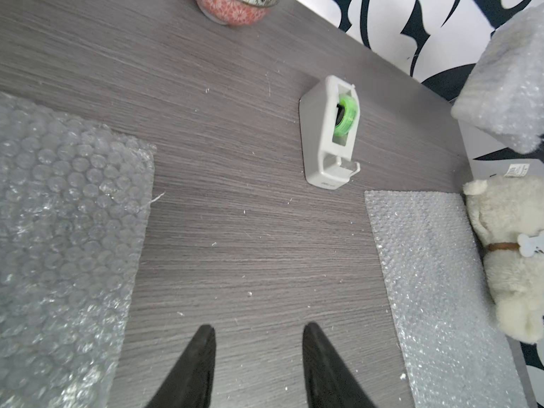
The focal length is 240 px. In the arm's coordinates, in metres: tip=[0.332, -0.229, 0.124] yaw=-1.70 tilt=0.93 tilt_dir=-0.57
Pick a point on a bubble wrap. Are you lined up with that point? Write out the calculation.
Bubble wrap: at (31, 187)
Going straight down, the gripper lands at: (185, 318)
Gap right in the picture ≈ -0.107 m
Gap up in the picture ≈ 0.076 m
Picture right, in the arm's axes = (cos(yaw), sin(yaw)) = (cos(-1.70), sin(-1.70)) = (-0.129, -0.992)
Picture up, in the arm's axes = (-sin(yaw), cos(yaw)) = (0.992, -0.129)
Move = gap right · picture right + gap up · picture up = -0.107 · (-0.129, -0.992) + 0.076 · (0.992, -0.129) = (0.089, 0.096) m
New position = tip + move = (0.332, -0.229) + (0.089, 0.096) = (0.421, -0.133) m
Length of the move = √(0.089² + 0.096²) = 0.131 m
Lined up (within 0.02 m)? 0.131 ≥ 0.02, so no
